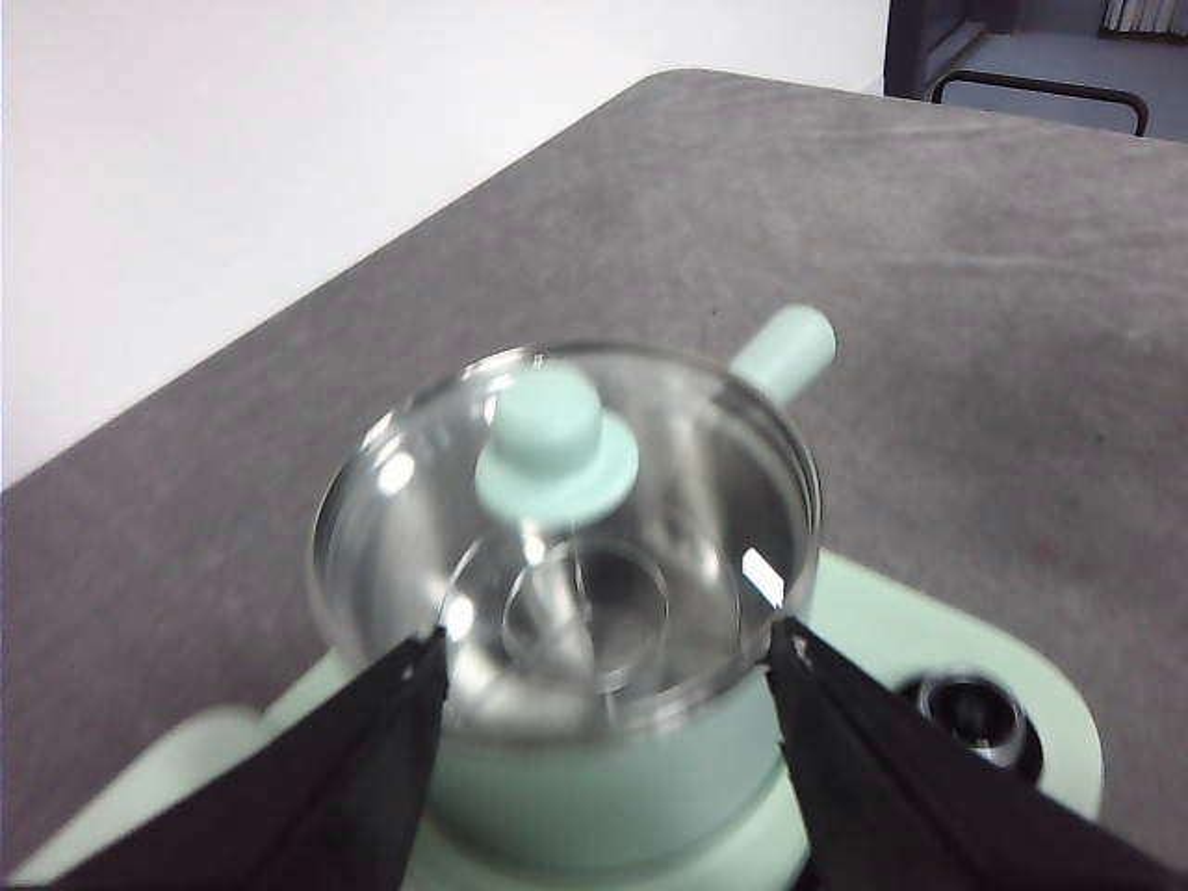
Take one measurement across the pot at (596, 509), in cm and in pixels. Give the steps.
True span: about 14.8 cm
Opposite edges: (311, 560), (805, 597)
Span in pixels = sqrt((805 - 311)^2 + (597 - 560)^2) = 495 px
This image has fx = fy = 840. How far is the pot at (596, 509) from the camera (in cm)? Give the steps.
Depth = focal length * true span / span in pixels = 840 * 14.8 / 495 = 25.1 cm
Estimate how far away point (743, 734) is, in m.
0.25
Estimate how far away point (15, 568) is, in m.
0.47
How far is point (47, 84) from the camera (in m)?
0.47
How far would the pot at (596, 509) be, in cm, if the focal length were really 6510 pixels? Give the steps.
Depth = focal length * true span / span in pixels = 6510 * 14.8 / 495 = 194.6 cm
